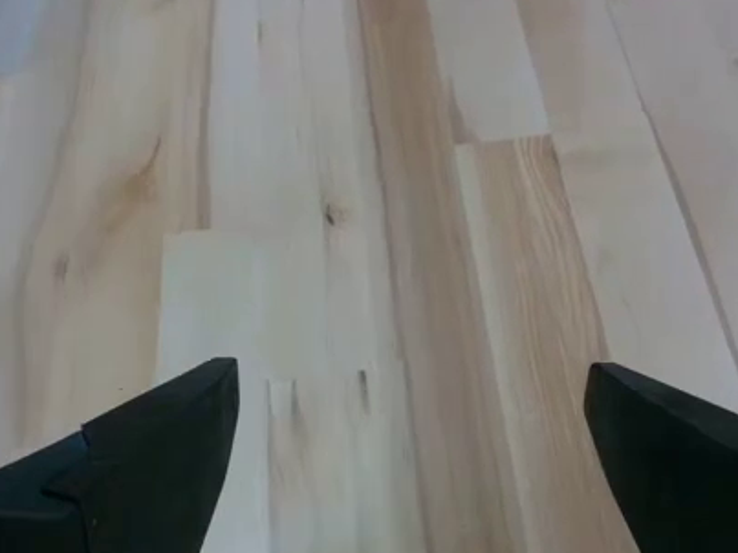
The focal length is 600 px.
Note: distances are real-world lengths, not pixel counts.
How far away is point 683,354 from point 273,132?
0.649ft

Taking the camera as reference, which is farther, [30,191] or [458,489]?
[30,191]

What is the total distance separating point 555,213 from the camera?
0.251 m

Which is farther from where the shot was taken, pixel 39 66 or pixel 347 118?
pixel 39 66

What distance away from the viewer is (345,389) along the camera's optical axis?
0.739 feet

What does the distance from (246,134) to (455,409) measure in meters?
0.158

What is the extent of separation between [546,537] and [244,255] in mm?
158

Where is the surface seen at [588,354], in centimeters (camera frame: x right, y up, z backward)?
(8.3, -3.0, -22.5)

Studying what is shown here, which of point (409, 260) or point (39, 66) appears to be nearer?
point (409, 260)

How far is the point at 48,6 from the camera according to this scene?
326 millimetres

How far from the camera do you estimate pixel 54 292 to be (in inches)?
9.86

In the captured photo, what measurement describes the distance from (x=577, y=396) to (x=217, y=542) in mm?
140

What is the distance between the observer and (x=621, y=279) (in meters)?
0.237

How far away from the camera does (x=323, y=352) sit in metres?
0.232

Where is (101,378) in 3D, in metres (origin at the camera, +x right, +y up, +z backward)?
(-0.106, -0.040, -0.233)

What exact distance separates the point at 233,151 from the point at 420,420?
150 mm

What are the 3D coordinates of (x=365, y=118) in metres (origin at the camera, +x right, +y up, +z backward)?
(-0.002, 0.074, -0.279)

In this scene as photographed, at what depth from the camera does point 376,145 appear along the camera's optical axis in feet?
0.892

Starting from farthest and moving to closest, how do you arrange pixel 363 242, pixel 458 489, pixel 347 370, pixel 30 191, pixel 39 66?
1. pixel 39 66
2. pixel 30 191
3. pixel 363 242
4. pixel 347 370
5. pixel 458 489

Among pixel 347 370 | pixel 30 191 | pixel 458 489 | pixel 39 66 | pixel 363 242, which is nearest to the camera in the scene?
pixel 458 489

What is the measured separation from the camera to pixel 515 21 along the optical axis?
0.979 feet

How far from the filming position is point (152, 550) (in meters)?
0.072

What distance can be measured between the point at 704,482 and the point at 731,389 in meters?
0.167
